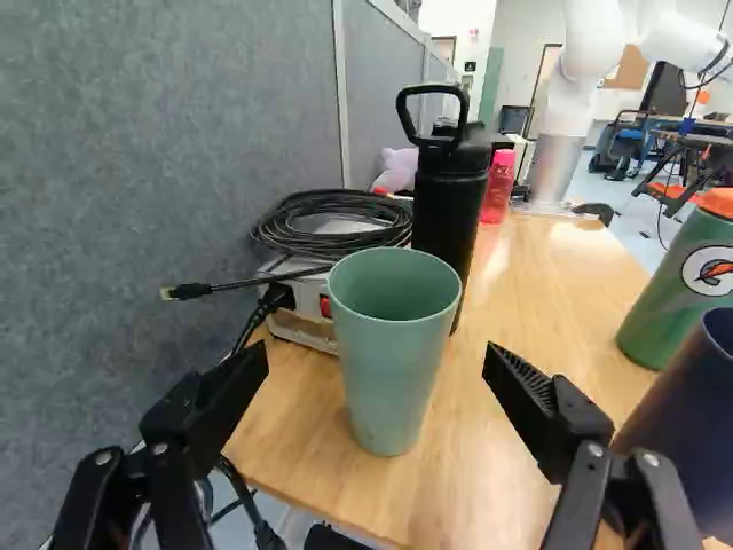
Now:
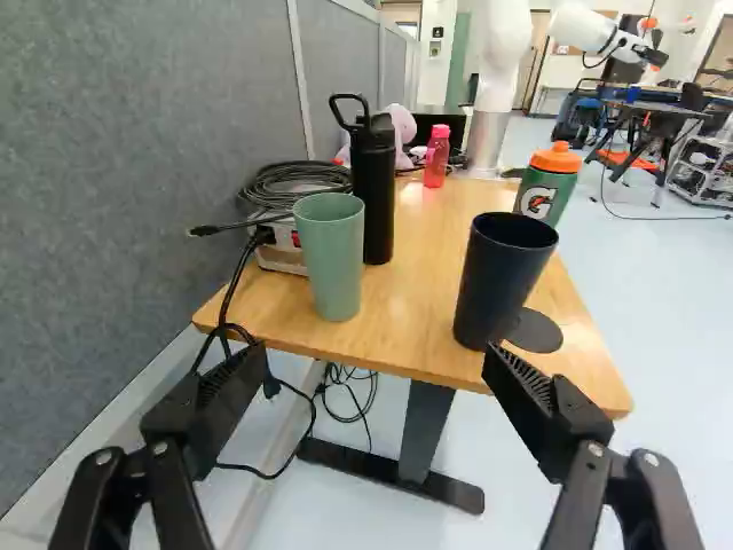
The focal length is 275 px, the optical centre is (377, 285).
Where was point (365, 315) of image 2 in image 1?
[430, 443]
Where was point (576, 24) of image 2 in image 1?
[678, 37]
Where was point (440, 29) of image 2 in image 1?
[472, 63]
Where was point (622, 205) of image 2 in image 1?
hidden
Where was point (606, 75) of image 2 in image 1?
[644, 107]
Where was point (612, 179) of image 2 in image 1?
[667, 214]
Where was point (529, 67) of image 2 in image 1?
hidden
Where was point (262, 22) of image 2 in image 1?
[301, 17]
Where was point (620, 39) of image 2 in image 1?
[730, 57]
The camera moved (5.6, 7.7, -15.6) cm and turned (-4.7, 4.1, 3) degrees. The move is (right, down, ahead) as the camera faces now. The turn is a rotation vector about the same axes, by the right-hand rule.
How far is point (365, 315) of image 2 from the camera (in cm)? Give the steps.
Same point in image 1: (430, 443)
Lens distortion: small
Without the rotation = (430, 443) rotated by (4.7, -4.1, -3) degrees = (415, 410)
Parallax in y = 410 - 315 = 95 px
Pixels from centre = 410 - 285 = 125 px
Depth = (focal length * move down - pixels from centre * move ahead) / parallax = (275 * 7.7 - 125 * (-15.6)) / 95 = (2117.5 - (-1950)) / 95 = 4067.5 / 95 = 42.8 cm
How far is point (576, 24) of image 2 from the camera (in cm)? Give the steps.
Same point in image 1: (678, 37)
Lens distortion: too large to triangulate
Depth ~ 71.5 cm
